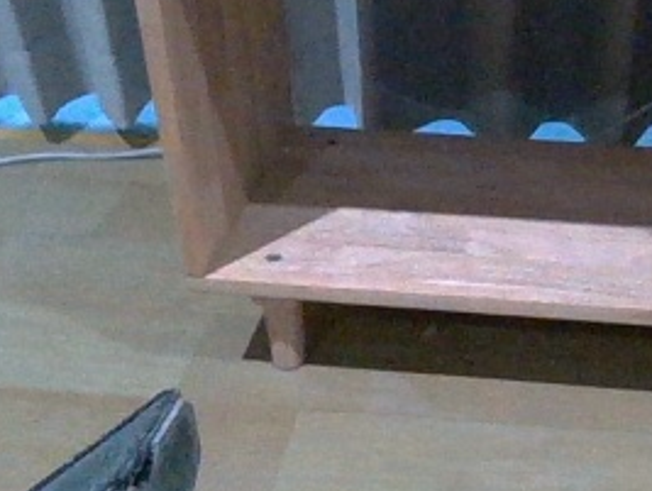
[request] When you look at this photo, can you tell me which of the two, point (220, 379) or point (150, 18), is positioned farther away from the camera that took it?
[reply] Point (220, 379).
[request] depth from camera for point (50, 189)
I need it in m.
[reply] 1.137 meters.
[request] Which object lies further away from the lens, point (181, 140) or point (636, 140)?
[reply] Point (636, 140).
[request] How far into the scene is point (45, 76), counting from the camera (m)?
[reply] 1.164 meters.
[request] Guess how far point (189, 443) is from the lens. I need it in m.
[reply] 0.102 meters.
